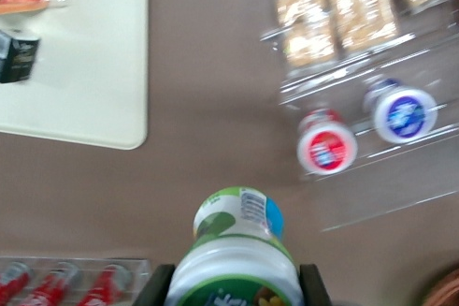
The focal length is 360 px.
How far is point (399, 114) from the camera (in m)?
0.360
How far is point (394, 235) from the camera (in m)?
0.599
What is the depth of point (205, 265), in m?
0.129
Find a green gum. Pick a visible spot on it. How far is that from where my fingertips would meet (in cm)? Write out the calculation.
Where the fingertips would meet: pixel (240, 277), depth ≈ 15.5 cm
Green gum: pixel (234, 301), depth ≈ 12.8 cm
Forward = object depth − fingertip depth = 12.8 − 15.5 = -2.7 cm
Right of the fingertips ≈ -0.1 cm
Down from the fingertips ≈ -0.1 cm
Total distance = √(forward² + right² + down²) = √((-2.7)² + (-0.1)² + (-0.1)²) = 2.7 cm
